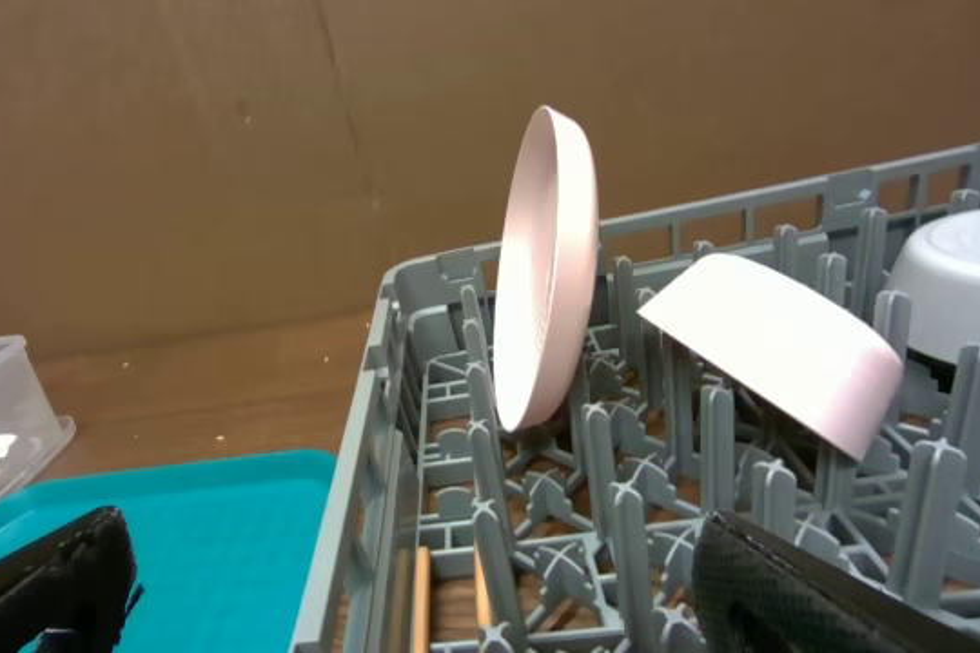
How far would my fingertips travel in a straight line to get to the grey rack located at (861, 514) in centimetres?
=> 27.9
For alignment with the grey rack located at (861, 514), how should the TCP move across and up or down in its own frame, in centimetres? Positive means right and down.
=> [20.9, 12.2]
